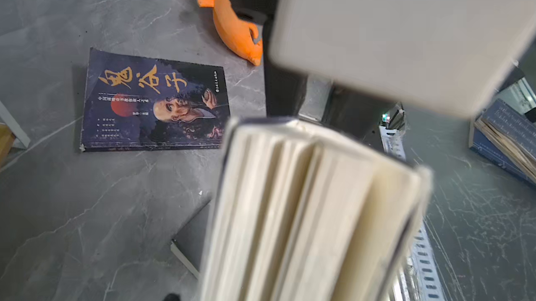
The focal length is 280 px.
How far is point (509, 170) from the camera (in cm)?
54.8
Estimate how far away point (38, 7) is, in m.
0.48
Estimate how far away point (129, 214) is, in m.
0.35
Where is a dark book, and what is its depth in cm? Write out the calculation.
Pixel: (154, 104)
Edge pixels: (84, 99), (229, 113)
Size in pixels = √((229 − 84)² + (113 − 99)²) = 146 px
Physical size ≈ 20.5 cm
Distance from the camera = focal length × physical size ÷ size in pixels = 280 × 20.5 ÷ 146 = 39.3 cm
